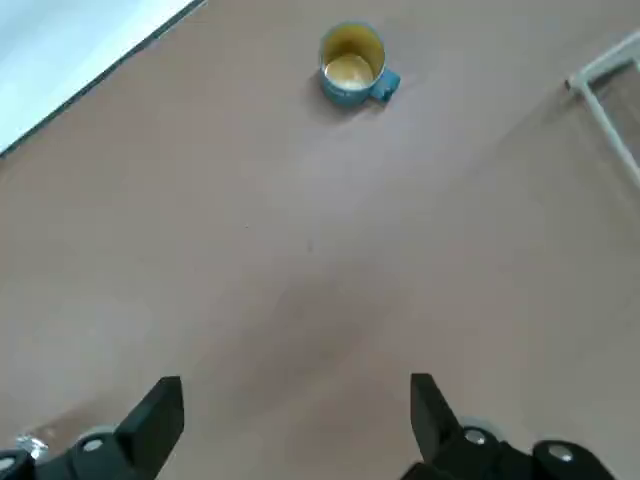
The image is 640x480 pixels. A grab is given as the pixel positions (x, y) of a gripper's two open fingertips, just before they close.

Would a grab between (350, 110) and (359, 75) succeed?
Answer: Yes

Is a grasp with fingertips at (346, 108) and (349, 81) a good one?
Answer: Yes

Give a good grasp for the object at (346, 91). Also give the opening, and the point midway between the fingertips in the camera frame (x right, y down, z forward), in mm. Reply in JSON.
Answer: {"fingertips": [[343, 111], [346, 76]], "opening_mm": 46, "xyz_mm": [31, -196, 512]}

